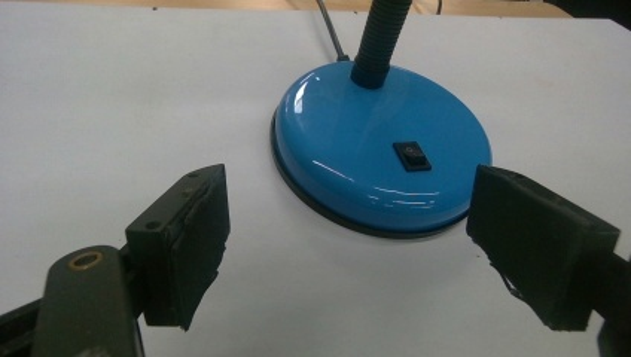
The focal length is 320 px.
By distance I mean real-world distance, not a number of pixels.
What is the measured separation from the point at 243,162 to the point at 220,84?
3.14 inches

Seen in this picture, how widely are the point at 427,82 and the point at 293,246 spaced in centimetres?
15.5

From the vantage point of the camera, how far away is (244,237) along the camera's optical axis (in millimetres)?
165

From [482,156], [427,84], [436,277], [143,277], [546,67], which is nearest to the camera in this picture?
[143,277]

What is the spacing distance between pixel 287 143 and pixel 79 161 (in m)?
0.12

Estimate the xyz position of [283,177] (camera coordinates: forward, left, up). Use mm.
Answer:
(191, 19, 1)

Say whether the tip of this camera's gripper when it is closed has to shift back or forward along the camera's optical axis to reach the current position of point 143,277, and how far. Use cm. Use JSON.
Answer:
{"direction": "back", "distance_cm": 4.5}

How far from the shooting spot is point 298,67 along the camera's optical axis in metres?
0.27

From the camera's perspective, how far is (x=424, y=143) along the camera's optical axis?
19.1cm

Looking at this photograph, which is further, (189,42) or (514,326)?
(189,42)

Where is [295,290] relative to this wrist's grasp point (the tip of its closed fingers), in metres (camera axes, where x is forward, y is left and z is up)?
(0.040, 0.019, -0.051)

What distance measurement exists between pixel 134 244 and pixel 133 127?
0.532ft

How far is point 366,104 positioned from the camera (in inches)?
8.15

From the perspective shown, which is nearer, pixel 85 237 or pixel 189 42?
pixel 85 237

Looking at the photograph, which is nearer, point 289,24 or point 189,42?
point 189,42

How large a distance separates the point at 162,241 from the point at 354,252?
0.12 metres

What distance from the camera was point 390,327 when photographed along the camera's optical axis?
0.15 metres

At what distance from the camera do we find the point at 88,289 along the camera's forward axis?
0.06 m

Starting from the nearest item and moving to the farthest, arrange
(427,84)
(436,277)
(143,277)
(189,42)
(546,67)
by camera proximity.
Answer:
(143,277) < (436,277) < (427,84) < (189,42) < (546,67)

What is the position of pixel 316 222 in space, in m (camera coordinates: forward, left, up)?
(0.176, 0.000, -0.024)

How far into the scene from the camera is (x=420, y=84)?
9.06 inches

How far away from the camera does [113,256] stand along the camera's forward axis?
6.4 cm

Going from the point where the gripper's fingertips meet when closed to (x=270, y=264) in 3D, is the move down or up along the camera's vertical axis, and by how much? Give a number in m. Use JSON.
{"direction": "down", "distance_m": 0.040}

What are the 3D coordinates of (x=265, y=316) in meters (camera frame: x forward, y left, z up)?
(0.142, 0.022, -0.061)

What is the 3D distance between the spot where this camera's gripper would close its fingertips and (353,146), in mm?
74

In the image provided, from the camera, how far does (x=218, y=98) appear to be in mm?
228

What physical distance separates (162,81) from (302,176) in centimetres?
13.6
